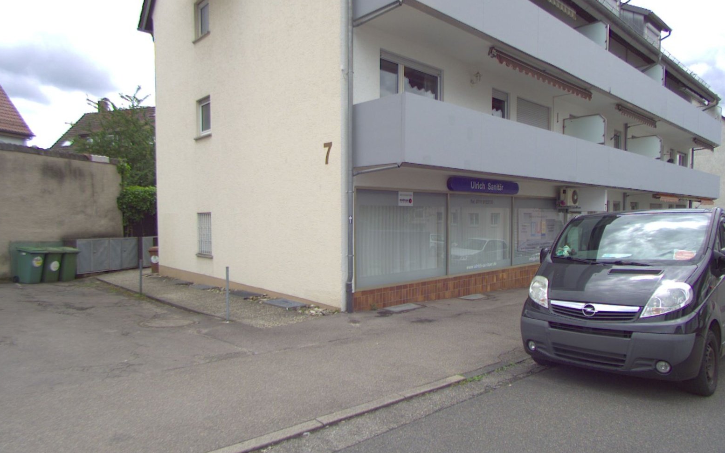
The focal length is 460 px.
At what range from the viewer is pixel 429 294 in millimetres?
10544

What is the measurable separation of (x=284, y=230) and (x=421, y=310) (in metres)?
3.47

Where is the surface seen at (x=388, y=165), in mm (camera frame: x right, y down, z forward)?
(455, -1036, 8177)

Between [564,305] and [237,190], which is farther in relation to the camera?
[237,190]

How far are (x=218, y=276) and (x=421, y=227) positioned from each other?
585 centimetres

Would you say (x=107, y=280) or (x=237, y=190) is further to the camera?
(x=107, y=280)

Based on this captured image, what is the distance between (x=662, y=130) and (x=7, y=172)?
25.5 metres

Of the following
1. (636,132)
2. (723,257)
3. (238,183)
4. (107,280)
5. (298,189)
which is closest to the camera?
(723,257)

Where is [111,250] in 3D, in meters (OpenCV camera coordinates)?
(-9.18, 0.83, 16.74)

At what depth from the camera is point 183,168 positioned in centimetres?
1428

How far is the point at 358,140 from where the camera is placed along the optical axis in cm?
878

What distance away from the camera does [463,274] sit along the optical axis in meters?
11.4

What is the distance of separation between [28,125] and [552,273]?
37508mm

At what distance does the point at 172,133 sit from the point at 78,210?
15.6ft

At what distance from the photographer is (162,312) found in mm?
9700

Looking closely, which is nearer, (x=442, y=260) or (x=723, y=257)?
(x=723, y=257)

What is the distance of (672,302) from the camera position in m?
4.70

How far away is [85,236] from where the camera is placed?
16.5 m

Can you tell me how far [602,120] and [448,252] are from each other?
996cm

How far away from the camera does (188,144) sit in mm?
14001

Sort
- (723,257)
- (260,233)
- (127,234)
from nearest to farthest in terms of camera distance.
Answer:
(723,257) → (260,233) → (127,234)

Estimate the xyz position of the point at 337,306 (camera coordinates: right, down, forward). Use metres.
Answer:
(-0.49, 1.49, 8.90)

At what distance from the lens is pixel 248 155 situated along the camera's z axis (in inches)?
444
